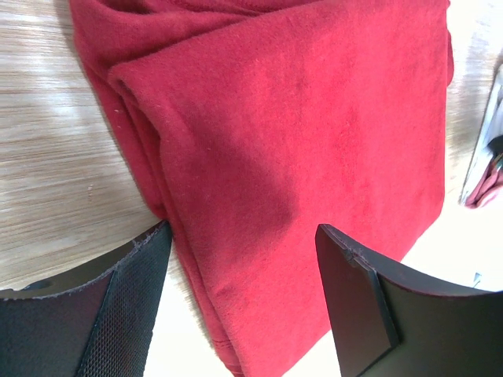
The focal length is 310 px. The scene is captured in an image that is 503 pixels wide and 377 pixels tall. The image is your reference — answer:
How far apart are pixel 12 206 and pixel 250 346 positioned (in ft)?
0.431

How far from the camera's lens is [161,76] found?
0.098m

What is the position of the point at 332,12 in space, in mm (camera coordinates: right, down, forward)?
(39, -87, 149)

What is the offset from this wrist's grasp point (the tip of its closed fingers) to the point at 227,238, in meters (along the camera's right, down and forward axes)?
(-0.008, 0.004, -0.009)

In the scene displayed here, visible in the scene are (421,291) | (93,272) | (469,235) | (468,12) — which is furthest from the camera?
(469,235)

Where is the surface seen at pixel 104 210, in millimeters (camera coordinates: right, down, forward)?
(-63, 9, 132)

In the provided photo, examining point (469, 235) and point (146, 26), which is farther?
point (469, 235)

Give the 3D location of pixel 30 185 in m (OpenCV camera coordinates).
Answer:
(-0.082, -0.002, 0.112)

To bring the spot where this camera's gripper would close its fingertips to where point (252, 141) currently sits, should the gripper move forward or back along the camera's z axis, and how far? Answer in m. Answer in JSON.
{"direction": "back", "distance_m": 0.019}

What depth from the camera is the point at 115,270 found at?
8.6 cm

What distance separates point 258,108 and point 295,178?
1.72 inches

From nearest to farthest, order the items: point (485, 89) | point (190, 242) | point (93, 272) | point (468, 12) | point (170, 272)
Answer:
point (93, 272) < point (190, 242) < point (170, 272) < point (468, 12) < point (485, 89)

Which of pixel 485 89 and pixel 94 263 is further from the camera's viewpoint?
pixel 485 89

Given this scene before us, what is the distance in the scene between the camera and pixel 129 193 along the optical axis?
136mm

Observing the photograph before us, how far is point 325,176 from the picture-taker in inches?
6.80

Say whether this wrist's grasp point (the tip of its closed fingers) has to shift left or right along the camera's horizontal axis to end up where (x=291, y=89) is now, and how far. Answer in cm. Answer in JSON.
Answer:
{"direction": "right", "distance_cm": 2.1}

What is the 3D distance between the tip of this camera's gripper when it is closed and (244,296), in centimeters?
3.8

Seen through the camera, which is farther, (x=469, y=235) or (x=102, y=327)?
(x=469, y=235)

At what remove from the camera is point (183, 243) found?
13.9 centimetres

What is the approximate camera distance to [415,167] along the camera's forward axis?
238 millimetres

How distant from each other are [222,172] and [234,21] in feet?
0.207

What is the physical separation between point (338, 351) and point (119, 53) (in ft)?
0.424

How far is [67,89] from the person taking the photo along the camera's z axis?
0.112 metres

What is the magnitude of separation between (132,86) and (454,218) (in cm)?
49.7

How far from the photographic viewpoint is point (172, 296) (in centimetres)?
16.6

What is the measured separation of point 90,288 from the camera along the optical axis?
71 mm

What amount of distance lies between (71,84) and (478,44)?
411 millimetres
